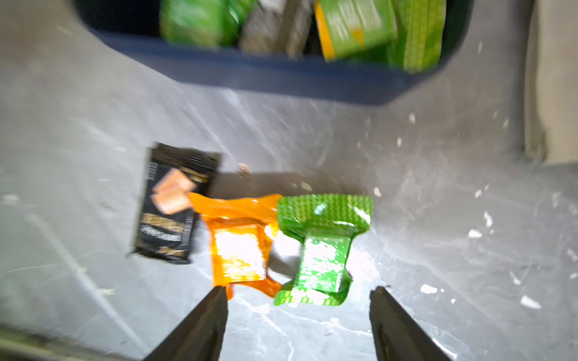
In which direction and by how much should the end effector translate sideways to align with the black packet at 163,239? 101 millimeters to the left.
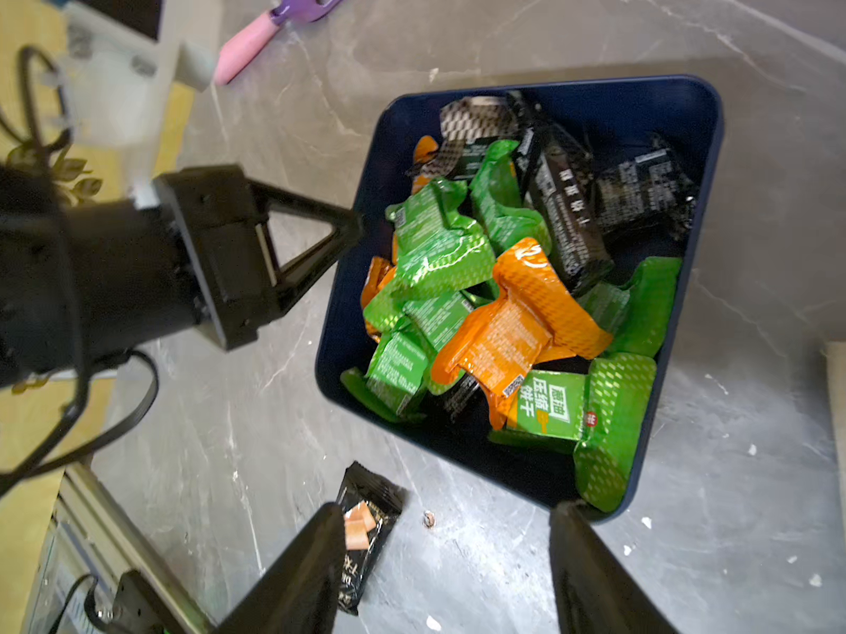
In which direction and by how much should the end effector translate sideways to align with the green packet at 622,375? 83 millimeters to the right.
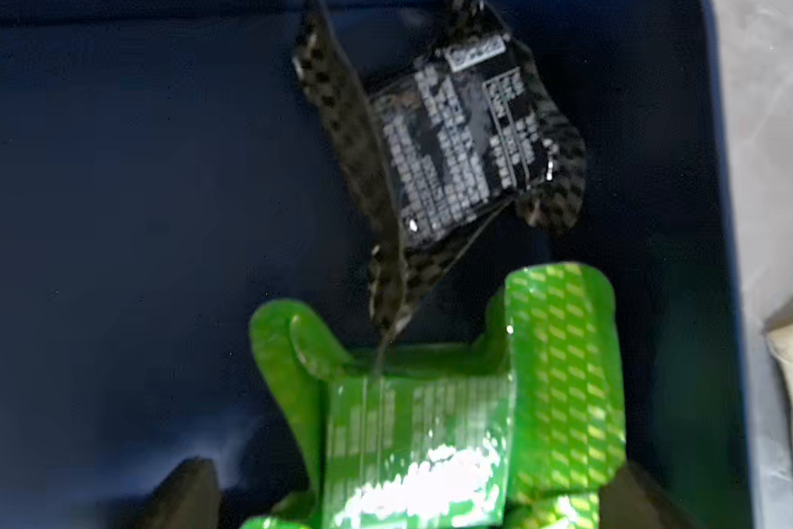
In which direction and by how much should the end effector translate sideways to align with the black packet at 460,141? 13 millimeters to the right.
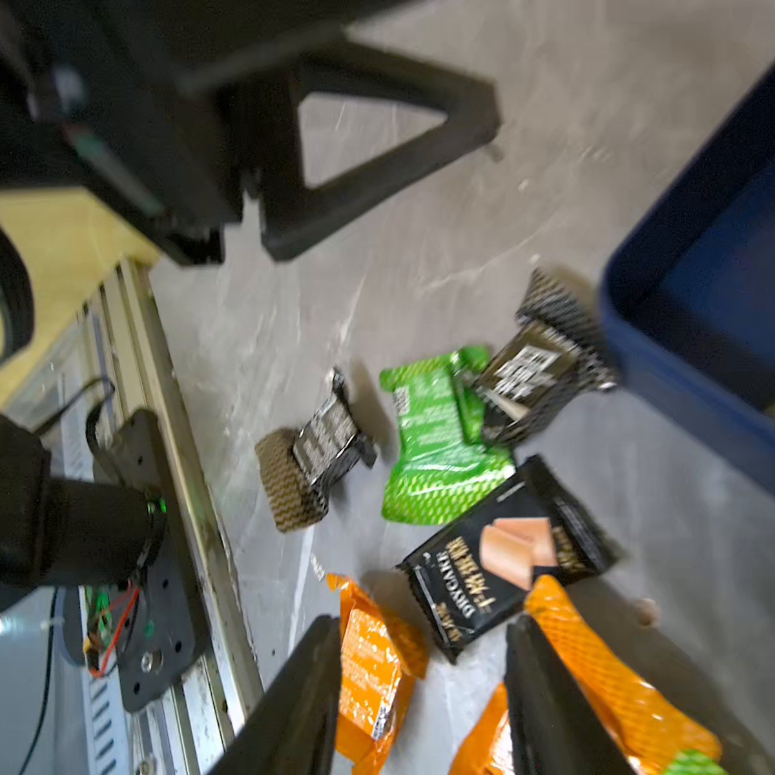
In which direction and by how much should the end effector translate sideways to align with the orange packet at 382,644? 14 millimeters to the left.
